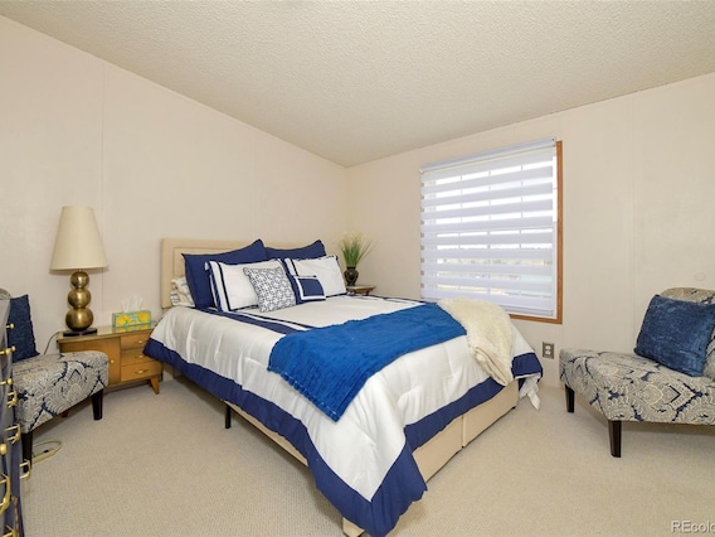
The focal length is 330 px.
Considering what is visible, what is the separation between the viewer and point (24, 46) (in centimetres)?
234

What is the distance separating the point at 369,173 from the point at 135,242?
111 inches

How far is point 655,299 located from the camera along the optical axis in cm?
235

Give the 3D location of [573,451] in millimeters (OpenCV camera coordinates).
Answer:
(1264, 1075, 1994)

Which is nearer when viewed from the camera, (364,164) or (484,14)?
(484,14)

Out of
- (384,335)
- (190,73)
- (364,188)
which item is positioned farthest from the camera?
(364,188)

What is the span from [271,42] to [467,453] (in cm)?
290

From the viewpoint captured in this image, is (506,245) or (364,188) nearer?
(506,245)

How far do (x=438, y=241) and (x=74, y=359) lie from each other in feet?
10.8

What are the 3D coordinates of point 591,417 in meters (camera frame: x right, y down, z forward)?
(1.66, 1.06, 2.42)

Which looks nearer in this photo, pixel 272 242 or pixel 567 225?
pixel 567 225

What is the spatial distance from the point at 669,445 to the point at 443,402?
1543 millimetres

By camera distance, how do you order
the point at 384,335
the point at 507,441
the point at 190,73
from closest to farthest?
1. the point at 384,335
2. the point at 507,441
3. the point at 190,73

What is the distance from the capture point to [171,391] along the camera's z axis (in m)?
2.85

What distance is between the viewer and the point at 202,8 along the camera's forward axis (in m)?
2.00

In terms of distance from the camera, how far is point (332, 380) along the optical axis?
140 cm

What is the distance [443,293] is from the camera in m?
3.71

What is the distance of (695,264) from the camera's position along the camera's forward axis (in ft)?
8.10

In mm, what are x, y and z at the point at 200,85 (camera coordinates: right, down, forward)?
(-1373, -1601, 2894)

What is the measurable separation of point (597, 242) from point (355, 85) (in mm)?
2375

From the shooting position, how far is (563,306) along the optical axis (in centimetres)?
298

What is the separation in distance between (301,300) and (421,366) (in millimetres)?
1576

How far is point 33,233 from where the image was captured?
7.92 feet
